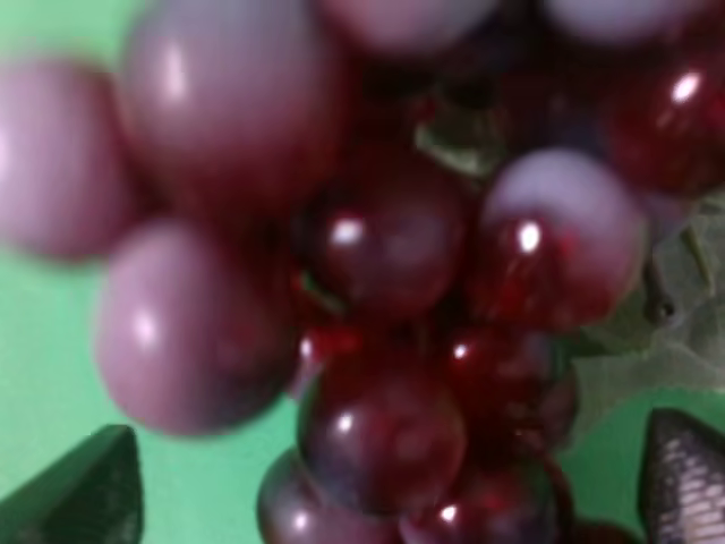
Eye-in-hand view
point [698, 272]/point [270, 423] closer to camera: point [698, 272]
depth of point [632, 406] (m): 0.161
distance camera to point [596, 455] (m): 0.166
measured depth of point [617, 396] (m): 0.161
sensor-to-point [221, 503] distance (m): 0.182
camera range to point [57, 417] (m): 0.187
